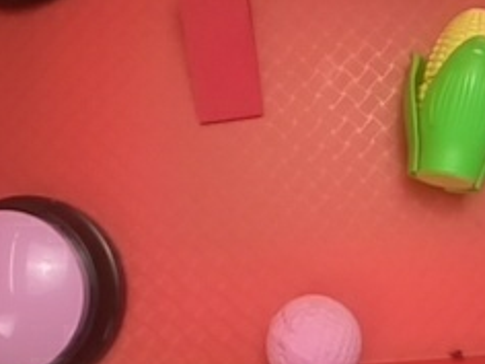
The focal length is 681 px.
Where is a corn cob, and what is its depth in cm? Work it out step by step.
Location: (463, 106)
Endpoints: (462, 13), (462, 192)
Span in the image = 192 − 13 = 179 px
Actual span ≈ 7.6 cm
Distance = focal length × actual span ÷ span in the image = 681 × 7.6 ÷ 179 = 28.9 cm
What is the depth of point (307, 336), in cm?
27.5
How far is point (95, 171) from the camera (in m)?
0.30
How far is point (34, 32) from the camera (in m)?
0.31
